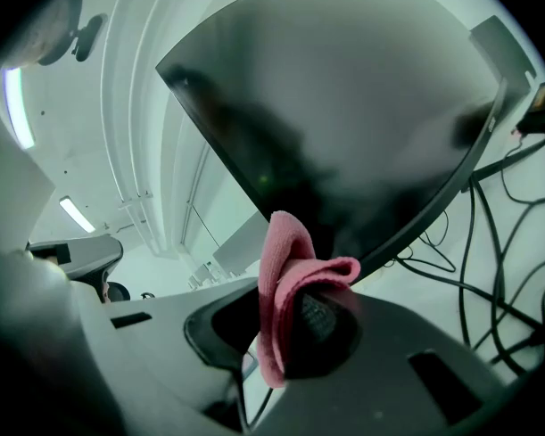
Query: Looking at this photo, what's the depth of pixel column 154, row 256? Measure in centimeters. Return JSON.
Result: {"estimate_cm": 285.0}
Query: What depth would a depth sensor at the camera report for pixel column 315, row 270? Measure in centimeters. Return JSON.
Result: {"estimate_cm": 8.2}
Query: distance from camera to pixel column 318, row 296? Measure in centimeters. Return JSON.
Result: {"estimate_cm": 7.1}
